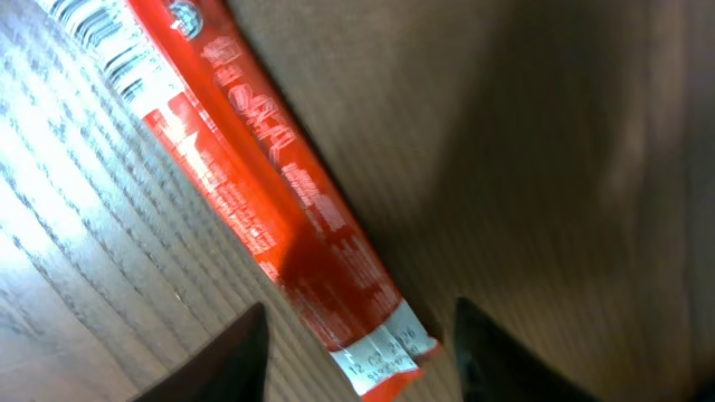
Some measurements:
Shift needed to aim at the package @ (187, 78), excluding any forward motion in inches?

left by 1.5 inches and up by 2.4 inches

What's the forward offset of the package @ (187, 78) from the fingertips along the tool axis in inches?

0.5 inches

